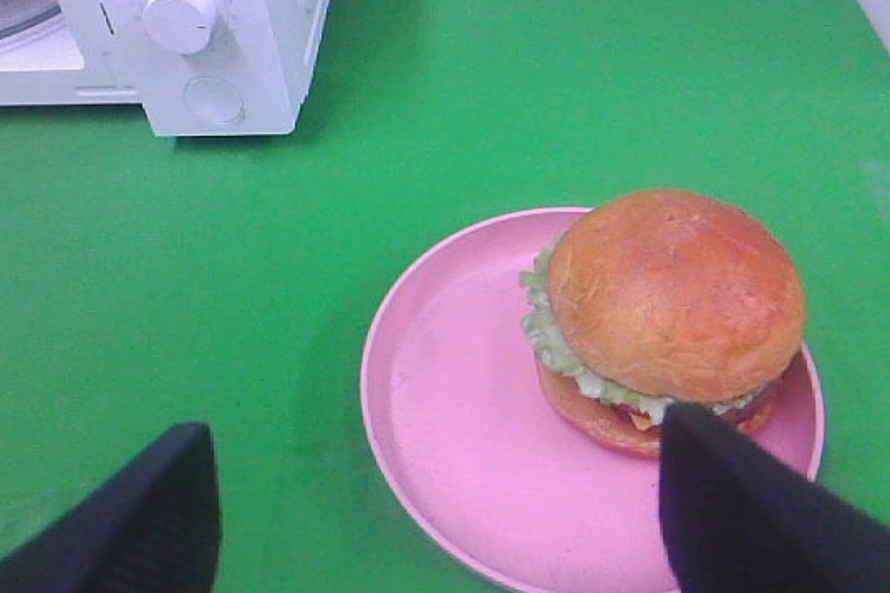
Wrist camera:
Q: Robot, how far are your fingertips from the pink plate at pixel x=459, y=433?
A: Approximately 11.2in.
